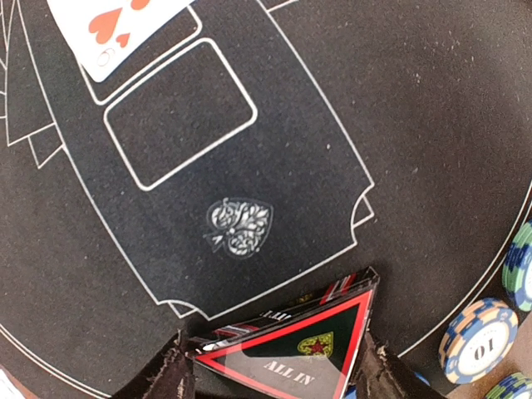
Distance of the card near (102, 31) from the gripper fingertips?
(1) 13.1 cm
(2) 8.1 cm
-> 1
